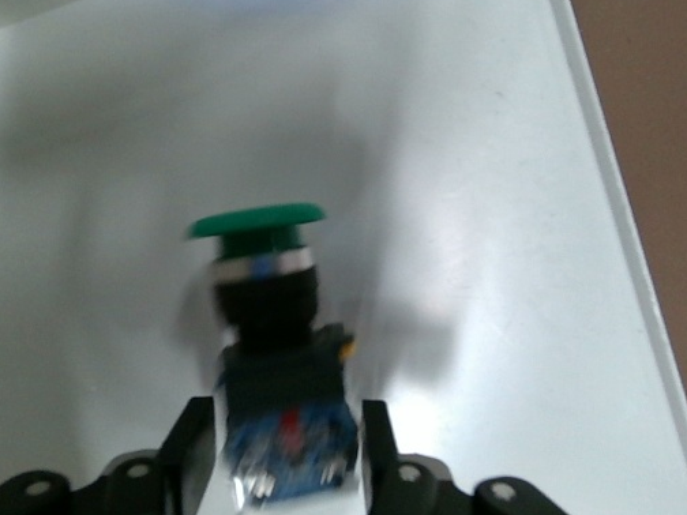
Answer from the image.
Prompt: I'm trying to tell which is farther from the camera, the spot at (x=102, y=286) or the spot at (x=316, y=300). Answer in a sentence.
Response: Of the spot at (x=102, y=286) and the spot at (x=316, y=300), the one with the larger depth is the spot at (x=102, y=286).

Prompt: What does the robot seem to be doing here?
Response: Gripping a green push button

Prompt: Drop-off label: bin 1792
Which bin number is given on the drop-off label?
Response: The drop-off label gives bin 1792.

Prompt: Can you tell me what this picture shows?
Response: Two black gripper fingers are on either side of a green-topped push button with a dark body and a blue lower section, above a shiny whitish surface with a brown area to the right.

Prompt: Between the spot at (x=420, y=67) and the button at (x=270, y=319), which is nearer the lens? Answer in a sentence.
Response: Weighing the button at (x=270, y=319) against the spot at (x=420, y=67) for camera distance, the nearer is the button at (x=270, y=319).

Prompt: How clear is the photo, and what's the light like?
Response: The photo is rather blurry, with bright glare reflecting off the pale surface.

